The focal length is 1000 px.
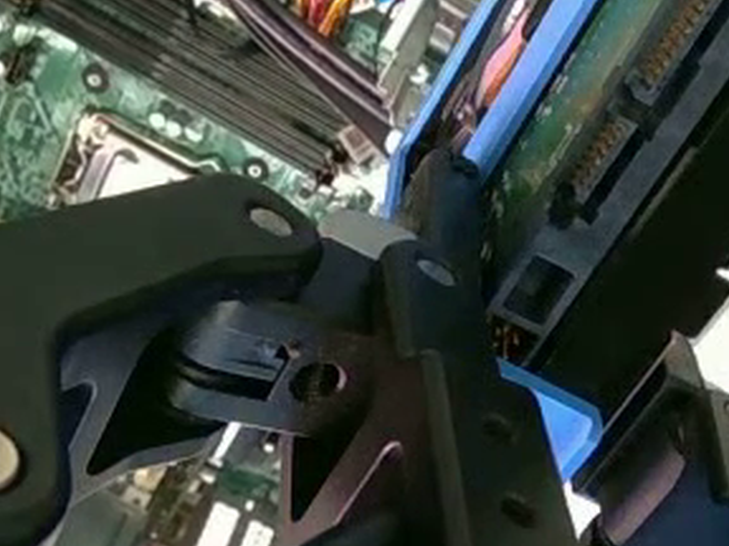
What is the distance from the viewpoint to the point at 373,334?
114 mm

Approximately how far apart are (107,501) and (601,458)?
0.377m

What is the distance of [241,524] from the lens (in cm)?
50.1

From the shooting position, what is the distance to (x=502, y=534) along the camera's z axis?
78 millimetres

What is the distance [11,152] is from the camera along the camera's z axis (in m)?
0.451

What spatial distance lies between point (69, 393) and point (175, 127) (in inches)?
13.37

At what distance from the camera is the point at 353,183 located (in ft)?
1.401

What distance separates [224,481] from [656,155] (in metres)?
0.429

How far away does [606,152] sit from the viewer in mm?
118

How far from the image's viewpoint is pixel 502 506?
8.1 cm

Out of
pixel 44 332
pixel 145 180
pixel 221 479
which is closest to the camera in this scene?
pixel 44 332

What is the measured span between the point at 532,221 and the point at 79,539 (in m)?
0.368

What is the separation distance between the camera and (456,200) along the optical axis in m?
0.144

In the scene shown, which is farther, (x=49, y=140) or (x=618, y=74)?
(x=49, y=140)

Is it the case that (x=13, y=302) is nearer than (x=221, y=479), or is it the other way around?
(x=13, y=302)

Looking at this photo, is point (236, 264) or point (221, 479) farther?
point (221, 479)

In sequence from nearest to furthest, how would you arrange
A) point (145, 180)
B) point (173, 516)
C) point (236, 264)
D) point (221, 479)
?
point (236, 264), point (145, 180), point (173, 516), point (221, 479)

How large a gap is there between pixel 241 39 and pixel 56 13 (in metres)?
0.075

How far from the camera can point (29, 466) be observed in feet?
0.232

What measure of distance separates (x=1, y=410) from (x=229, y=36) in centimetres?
34.7

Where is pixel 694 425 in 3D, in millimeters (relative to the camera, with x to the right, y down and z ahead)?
(41, 19, 122)

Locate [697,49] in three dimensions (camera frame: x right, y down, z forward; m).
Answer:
(0.037, -0.025, 0.109)

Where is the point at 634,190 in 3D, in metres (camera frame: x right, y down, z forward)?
(0.033, -0.010, 0.119)
